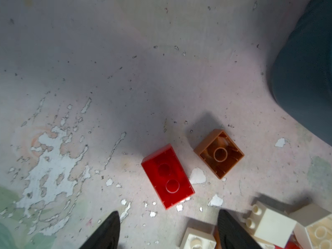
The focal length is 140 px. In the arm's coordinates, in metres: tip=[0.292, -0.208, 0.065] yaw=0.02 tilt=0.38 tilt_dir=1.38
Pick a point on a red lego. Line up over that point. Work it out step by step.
Red lego: at (167, 175)
Spot straight below the gripper: (164, 189)
Error right in the picture: about 0.003 m
Error up in the picture: about 0.012 m
Picture right, in the arm's axes = (cos(yaw), sin(yaw)) = (cos(0.02), sin(0.02)) = (1.000, 0.020)
Picture up, in the arm's axes = (-sin(yaw), cos(yaw)) = (-0.020, 1.000)
Move = error right * picture right + error up * picture up = 0.003 * (1.000, 0.020) + 0.012 * (-0.020, 1.000) = (0.003, 0.012) m
Target = tip + move = (0.292, -0.208) + (0.003, 0.012) = (0.295, -0.196) m
Distance to move = sqrt(0.003^2 + 0.012^2) = 0.012 m
Lined up to begin with (within 0.02 m)? 0.012 < 0.02, so yes
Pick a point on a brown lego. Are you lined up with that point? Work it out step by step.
Brown lego: at (218, 153)
Spot straight below the gripper: (164, 189)
Error right in the picture: about 0.055 m
Error up in the picture: about 0.029 m
Picture right, in the arm's axes = (cos(yaw), sin(yaw)) = (cos(0.02), sin(0.02)) = (1.000, 0.020)
Picture up, in the arm's axes = (-sin(yaw), cos(yaw)) = (-0.020, 1.000)
Move = error right * picture right + error up * picture up = 0.055 * (1.000, 0.020) + 0.029 * (-0.020, 1.000) = (0.054, 0.030) m
Target = tip + move = (0.292, -0.208) + (0.054, 0.030) = (0.346, -0.178) m
Distance to move = sqrt(0.054^2 + 0.030^2) = 0.062 m
Lined up (within 0.02 m)? 0.062 >= 0.02, so no
